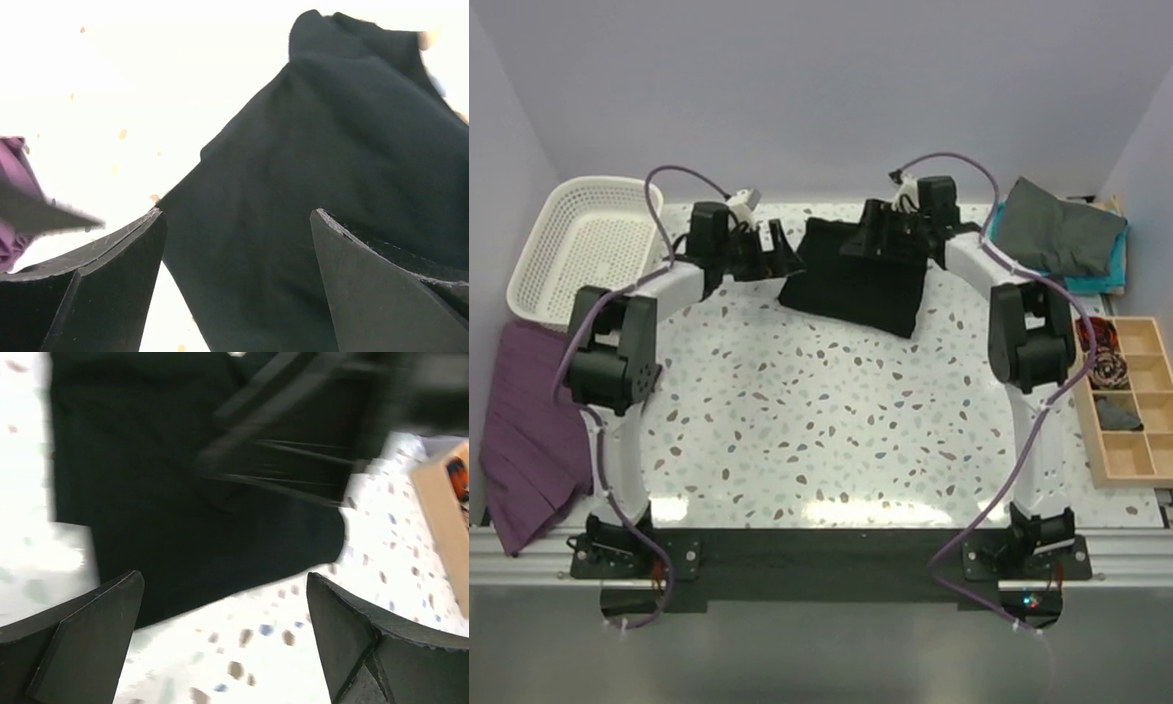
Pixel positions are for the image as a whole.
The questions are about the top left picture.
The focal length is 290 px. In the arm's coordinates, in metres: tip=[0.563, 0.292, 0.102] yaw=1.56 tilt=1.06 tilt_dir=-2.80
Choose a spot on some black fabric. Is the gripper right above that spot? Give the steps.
Black fabric: pixel (315, 160)
Where the gripper would land: (283, 212)
Gap right in the image ≈ 0.024 m
Gap up in the image ≈ 0.033 m
Image right, in the arm's axes = (cos(yaw), sin(yaw)) = (cos(1.56), sin(1.56)) = (0.011, 1.000)
Image up, in the arm's axes = (-sin(yaw), cos(yaw)) = (-1.000, 0.011)
Move = gap right * image right + gap up * image up = 0.024 * (0.011, 1.000) + 0.033 * (-1.000, 0.011) = (-0.033, 0.024) m
Target = tip + move = (0.563, 0.292) + (-0.033, 0.024) = (0.530, 0.316) m
Distance to move = sqrt((-0.033)^2 + 0.024^2) = 0.041 m
Lined up (within 0.02 m)? 0.041 >= 0.02, so no
